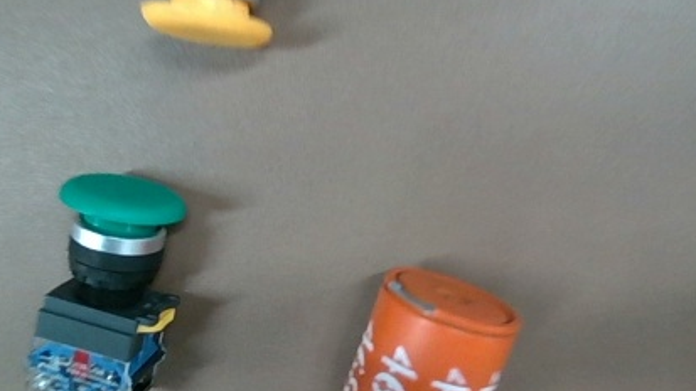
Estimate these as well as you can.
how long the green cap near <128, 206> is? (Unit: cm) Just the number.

3.7

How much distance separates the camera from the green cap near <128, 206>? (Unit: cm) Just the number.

19.9

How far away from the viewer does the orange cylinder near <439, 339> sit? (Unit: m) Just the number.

0.190

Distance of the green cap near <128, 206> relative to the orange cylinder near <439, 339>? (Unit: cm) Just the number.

10.2

